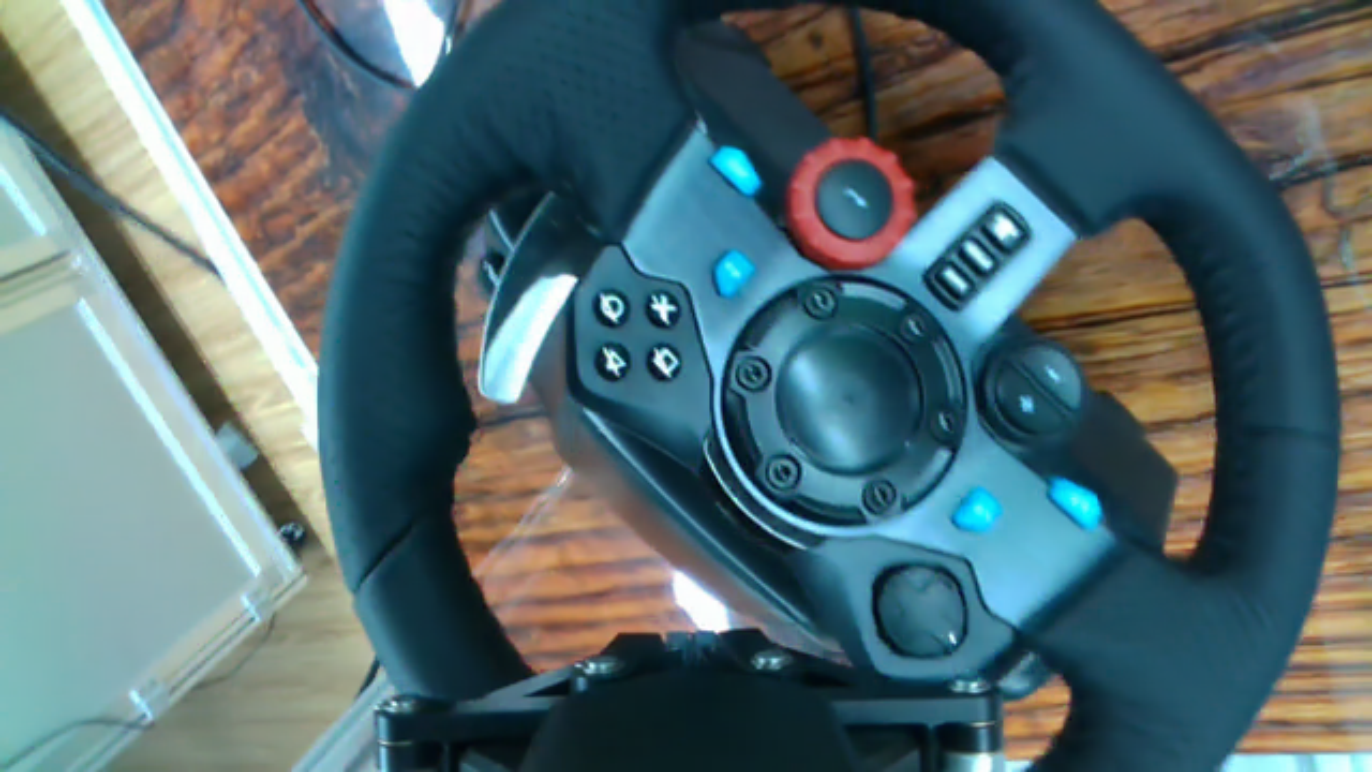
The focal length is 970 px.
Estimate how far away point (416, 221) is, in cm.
24.1
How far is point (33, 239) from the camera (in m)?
1.839
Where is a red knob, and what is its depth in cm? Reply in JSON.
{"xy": [849, 196], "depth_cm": 26.7}
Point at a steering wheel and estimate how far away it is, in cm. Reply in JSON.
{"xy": [549, 108], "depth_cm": 25.0}
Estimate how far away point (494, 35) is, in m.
0.246
